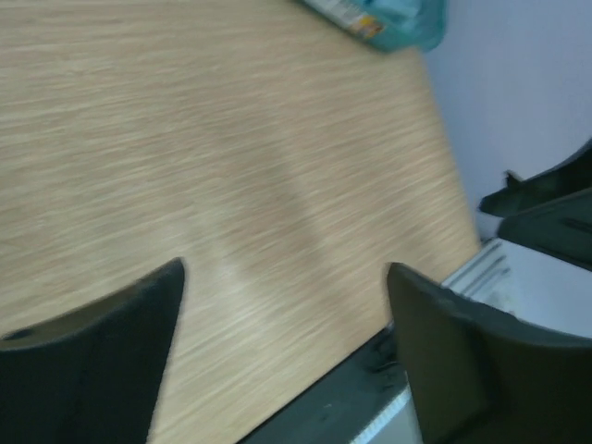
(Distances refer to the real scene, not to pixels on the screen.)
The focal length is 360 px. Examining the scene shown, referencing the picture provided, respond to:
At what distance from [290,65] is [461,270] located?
489 mm

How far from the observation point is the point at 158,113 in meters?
0.420

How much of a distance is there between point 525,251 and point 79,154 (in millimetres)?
809

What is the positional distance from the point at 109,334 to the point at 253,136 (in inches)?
16.69

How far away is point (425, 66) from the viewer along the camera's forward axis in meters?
0.706

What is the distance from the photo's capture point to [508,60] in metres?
0.628

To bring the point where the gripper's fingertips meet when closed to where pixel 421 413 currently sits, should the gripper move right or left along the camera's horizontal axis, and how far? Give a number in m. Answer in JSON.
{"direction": "right", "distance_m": 0.042}

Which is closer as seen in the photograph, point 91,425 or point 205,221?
point 91,425

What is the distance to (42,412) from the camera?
6.3 centimetres

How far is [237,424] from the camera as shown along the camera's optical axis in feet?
1.422

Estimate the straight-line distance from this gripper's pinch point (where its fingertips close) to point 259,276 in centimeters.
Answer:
32.7

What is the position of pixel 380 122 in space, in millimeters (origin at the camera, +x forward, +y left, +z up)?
(620, -143, 173)

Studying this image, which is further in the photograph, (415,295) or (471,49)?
(471,49)

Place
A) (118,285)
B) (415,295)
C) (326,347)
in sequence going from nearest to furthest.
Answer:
(415,295)
(118,285)
(326,347)

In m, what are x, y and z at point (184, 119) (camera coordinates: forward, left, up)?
(0.435, 0.135, 0.125)

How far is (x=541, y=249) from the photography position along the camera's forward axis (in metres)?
0.231

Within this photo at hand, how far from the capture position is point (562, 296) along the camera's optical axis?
0.724 meters

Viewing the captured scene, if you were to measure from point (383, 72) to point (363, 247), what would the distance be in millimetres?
314

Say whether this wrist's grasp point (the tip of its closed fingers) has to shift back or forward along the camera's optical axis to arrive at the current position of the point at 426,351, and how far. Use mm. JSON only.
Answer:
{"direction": "back", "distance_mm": 42}

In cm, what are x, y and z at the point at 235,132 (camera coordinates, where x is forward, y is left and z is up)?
(47.0, 8.0, 11.8)

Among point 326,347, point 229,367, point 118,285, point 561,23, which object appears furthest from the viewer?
point 561,23

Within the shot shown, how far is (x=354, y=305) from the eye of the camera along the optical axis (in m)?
0.549

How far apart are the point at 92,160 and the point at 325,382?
405mm

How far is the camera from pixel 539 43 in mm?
585

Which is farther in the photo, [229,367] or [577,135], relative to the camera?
[577,135]

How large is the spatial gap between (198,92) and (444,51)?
0.512m

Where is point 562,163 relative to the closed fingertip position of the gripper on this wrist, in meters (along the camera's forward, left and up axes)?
(0.156, -0.229, 0.070)
